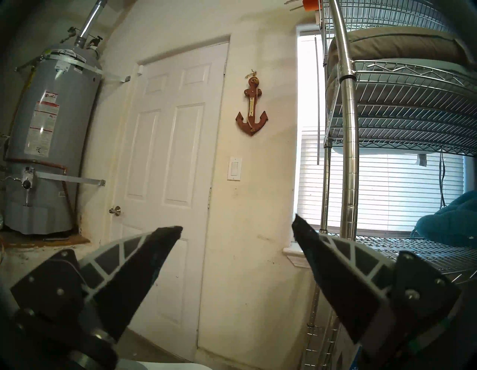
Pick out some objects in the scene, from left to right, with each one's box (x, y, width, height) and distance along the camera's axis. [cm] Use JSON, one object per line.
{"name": "white door", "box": [111, 43, 117, 317], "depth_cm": 111.5}
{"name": "white light switch", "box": [227, 157, 15, 24], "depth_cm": 89.9}
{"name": "wooden anchor decoration", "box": [236, 70, 32, 66], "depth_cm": 87.4}
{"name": "white window blind", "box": [295, 35, 169, 196], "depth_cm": 70.2}

